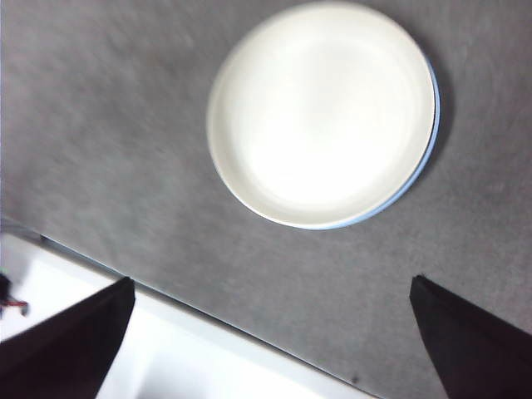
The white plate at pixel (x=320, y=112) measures 21.1 centimeters across.
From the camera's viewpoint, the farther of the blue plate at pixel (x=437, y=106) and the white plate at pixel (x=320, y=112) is the white plate.
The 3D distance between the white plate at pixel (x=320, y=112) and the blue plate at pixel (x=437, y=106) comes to 10.2 centimeters.
